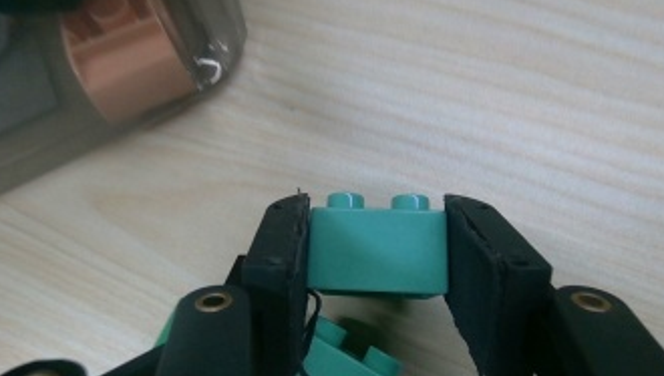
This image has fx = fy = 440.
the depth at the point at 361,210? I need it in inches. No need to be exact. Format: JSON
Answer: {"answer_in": 4}
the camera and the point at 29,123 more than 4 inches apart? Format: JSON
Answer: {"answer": true}
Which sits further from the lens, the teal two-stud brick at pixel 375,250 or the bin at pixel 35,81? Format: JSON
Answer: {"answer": "bin"}
